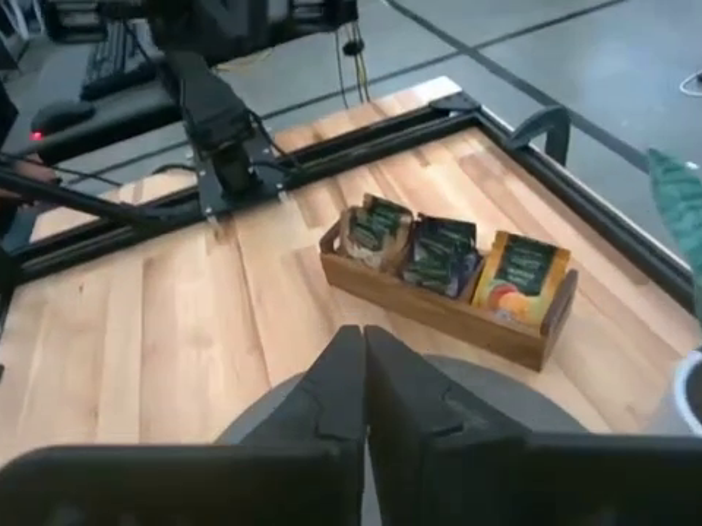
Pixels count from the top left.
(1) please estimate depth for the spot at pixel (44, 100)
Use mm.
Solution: 949 millimetres.
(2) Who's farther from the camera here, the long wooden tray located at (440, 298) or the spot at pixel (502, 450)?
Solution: The long wooden tray located at (440, 298) is the farther one.
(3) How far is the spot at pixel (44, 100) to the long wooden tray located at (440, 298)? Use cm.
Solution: ~96.0 centimetres
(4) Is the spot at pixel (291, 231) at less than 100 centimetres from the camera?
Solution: Yes
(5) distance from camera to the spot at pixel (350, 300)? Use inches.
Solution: Approximately 20.7 inches.
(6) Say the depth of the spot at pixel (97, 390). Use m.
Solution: Around 0.495 metres.
